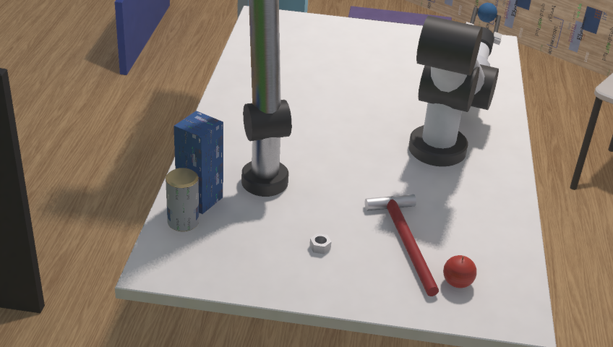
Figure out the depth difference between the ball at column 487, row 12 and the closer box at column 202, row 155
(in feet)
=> around 1.9 feet
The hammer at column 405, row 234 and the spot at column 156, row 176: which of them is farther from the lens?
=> the spot at column 156, row 176
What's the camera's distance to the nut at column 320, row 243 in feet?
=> around 5.9 feet
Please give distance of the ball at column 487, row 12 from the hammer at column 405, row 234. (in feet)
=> around 2.7 feet
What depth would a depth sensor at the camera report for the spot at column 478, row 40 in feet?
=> around 6.1 feet
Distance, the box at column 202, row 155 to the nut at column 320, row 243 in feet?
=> around 1.0 feet
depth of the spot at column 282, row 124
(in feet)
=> around 6.1 feet
